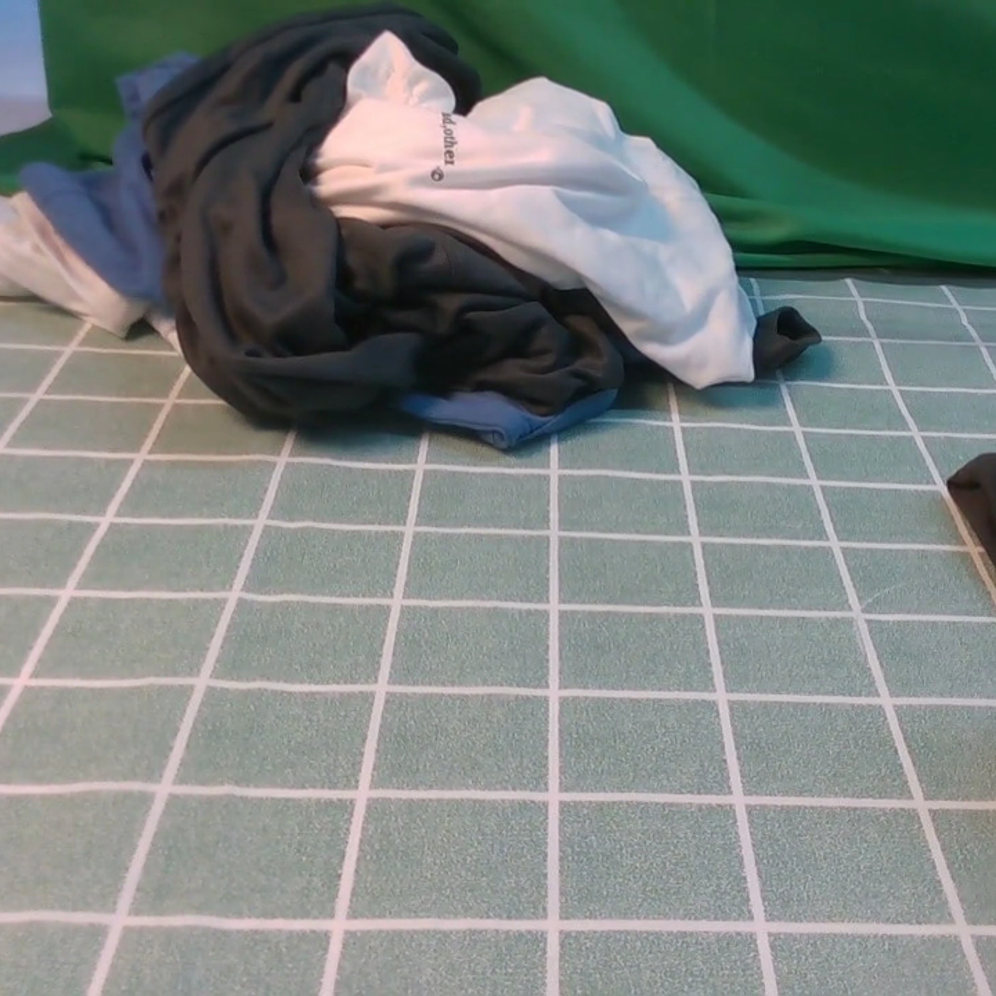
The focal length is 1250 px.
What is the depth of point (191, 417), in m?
0.465
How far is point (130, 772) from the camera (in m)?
0.315
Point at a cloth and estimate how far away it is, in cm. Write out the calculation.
Pixel: (524, 174)
Endpoints: (346, 99), (741, 289)
Span in the image = √((741 - 346)² + (289 - 99)²) = 438 px
Real span ≈ 17.4 cm
Depth = focal length × real span / span in the image = 1250 × 17.4 / 438 = 49.7 cm
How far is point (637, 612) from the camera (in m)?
0.386
